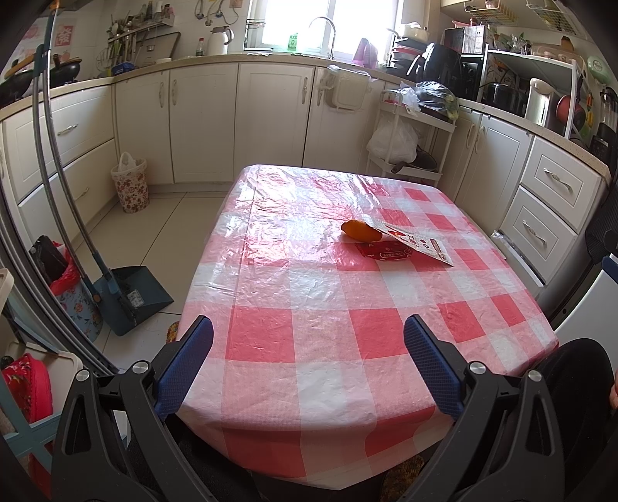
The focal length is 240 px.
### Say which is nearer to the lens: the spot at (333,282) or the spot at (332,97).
the spot at (333,282)

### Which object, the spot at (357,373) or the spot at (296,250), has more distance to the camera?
the spot at (296,250)

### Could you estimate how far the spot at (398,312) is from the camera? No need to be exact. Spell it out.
twenty-three centimetres

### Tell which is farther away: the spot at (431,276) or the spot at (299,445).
the spot at (431,276)

